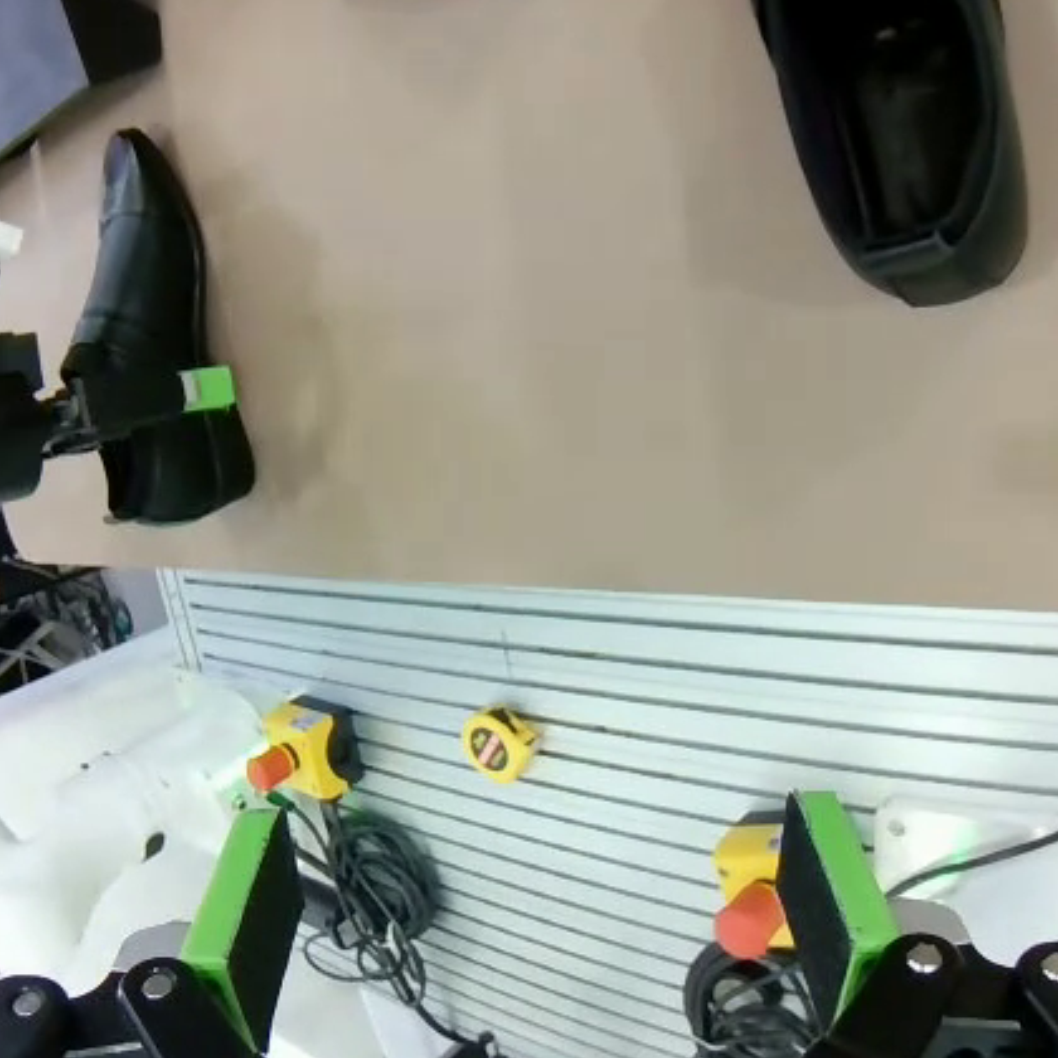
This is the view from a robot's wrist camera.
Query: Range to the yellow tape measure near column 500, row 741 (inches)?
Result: Roughly 28.5 in from the viewpoint.
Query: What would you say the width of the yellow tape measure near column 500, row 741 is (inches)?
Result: 2.2 in
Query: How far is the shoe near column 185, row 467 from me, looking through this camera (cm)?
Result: Its depth is about 55.3 cm.
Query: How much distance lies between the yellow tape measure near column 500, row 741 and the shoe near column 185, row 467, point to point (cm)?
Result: I'd say 32.9 cm.
